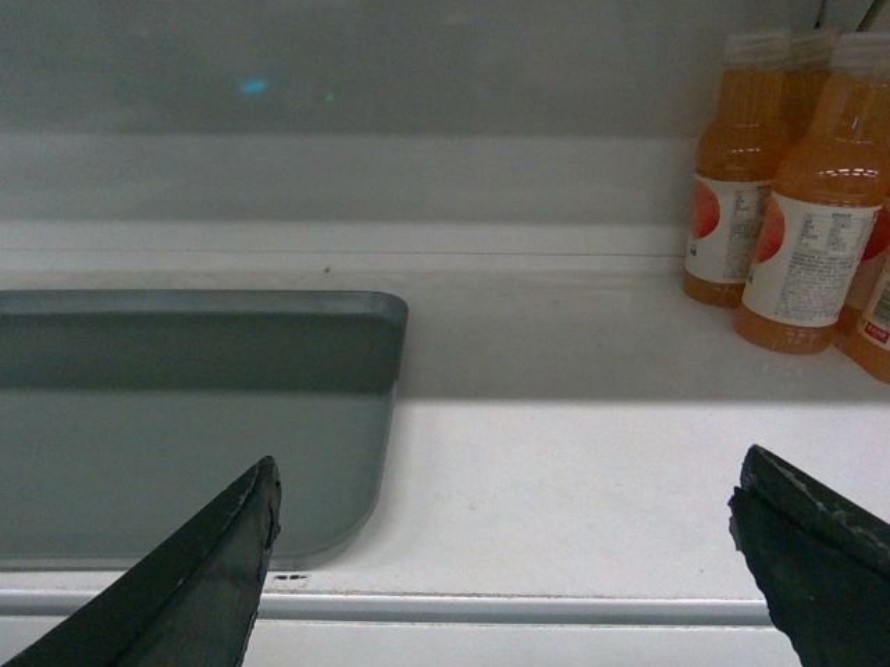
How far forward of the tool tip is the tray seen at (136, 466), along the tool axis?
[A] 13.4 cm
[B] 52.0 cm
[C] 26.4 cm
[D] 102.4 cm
[A]
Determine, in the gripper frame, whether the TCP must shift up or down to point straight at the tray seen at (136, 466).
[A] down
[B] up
[A]
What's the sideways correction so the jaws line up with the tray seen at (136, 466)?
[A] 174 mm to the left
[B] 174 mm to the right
[A]
